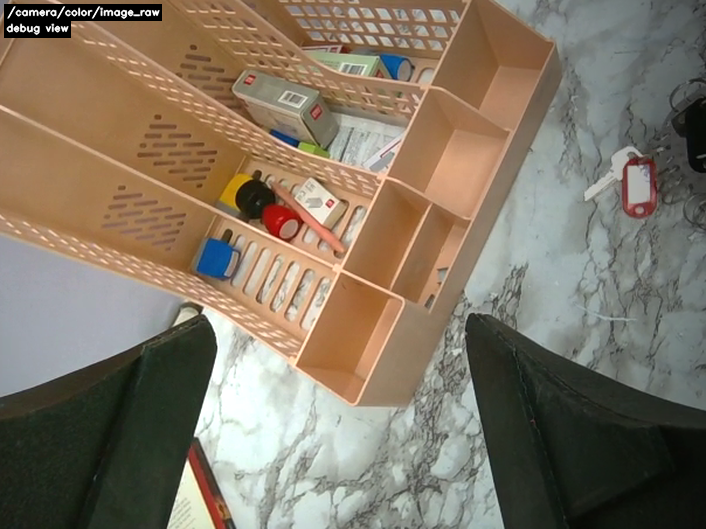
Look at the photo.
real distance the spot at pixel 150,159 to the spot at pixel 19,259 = 151 millimeters.
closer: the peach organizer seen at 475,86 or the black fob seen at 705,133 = The black fob.
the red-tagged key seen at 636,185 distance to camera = 338 millimeters.
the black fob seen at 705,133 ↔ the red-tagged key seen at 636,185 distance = 54 millimeters.
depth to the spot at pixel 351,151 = 476 millimeters.
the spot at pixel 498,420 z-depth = 116 millimeters.
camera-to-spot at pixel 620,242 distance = 338 millimeters.
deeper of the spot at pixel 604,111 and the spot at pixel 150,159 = The spot at pixel 150,159.
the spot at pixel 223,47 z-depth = 482 millimeters.
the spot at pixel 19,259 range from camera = 421 millimeters.
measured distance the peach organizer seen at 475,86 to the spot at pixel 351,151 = 137 millimeters.
